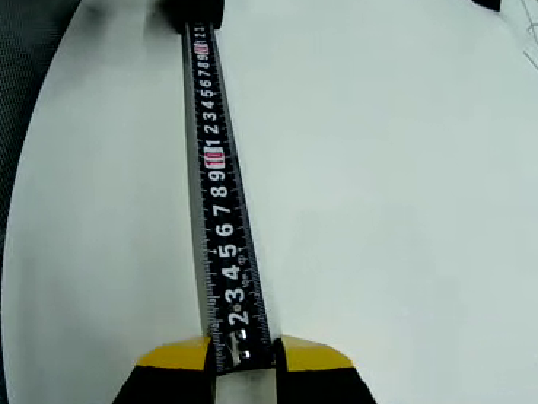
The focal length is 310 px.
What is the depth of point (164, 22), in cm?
24.3
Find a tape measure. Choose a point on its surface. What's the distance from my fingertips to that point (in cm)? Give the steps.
Where the fingertips would meet: pixel (244, 334), depth: about 12.5 cm
Tape measure: pixel (239, 330), depth: about 11.1 cm
Ahead = object depth - fingertip depth = 11.1 - 12.5 = -1.4 cm
Right of the fingertips: about -0.2 cm
Down from the fingertips: about -0.9 cm
Straight-line distance = sqrt(ahead^2 + right^2 + down^2) = sqrt((-1.4)^2 + (-0.2)^2 + (-0.9)^2) = 1.7 cm
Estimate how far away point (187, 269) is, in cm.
14.3
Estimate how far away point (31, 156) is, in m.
0.177
